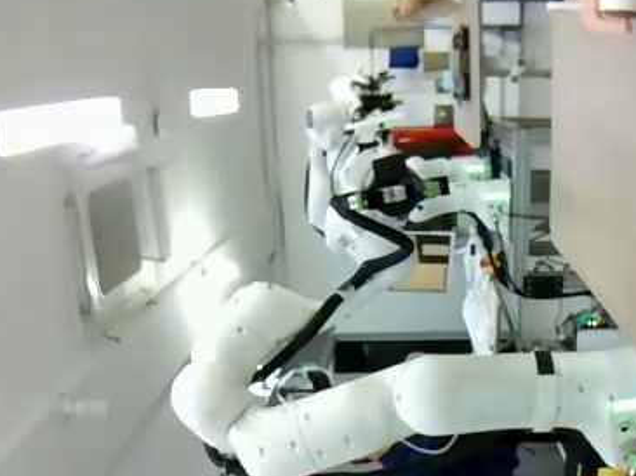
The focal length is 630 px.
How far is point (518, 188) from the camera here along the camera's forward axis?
2.192 meters

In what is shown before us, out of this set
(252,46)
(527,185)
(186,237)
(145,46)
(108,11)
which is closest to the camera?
(527,185)

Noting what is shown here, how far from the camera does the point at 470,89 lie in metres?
2.241

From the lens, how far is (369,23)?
5513mm

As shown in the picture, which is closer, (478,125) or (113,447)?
(478,125)

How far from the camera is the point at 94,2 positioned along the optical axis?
2863 millimetres

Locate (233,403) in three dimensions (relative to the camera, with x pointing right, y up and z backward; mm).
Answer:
(-117, -220, -831)

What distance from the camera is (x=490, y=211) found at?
88.16 inches

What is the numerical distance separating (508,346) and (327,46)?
12.923ft

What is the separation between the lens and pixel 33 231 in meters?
2.423

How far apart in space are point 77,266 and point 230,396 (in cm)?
213.4

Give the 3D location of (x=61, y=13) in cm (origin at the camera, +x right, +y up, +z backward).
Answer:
(-116.4, 102.2, -258.3)

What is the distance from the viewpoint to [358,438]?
0.817 meters

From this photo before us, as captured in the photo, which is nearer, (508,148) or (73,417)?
(508,148)

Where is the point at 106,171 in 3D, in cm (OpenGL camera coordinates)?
(-104.4, 34.5, -302.2)

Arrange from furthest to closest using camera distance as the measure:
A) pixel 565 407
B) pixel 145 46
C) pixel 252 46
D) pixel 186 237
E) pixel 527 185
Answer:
1. pixel 252 46
2. pixel 186 237
3. pixel 145 46
4. pixel 527 185
5. pixel 565 407

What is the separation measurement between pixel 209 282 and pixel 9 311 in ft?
7.115

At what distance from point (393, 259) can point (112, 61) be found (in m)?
2.605

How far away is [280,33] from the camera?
223.38 inches

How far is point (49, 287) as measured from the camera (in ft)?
8.218

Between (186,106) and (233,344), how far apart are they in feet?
11.222

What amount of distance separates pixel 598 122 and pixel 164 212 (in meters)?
3.241

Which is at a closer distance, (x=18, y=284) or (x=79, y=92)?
(x=18, y=284)
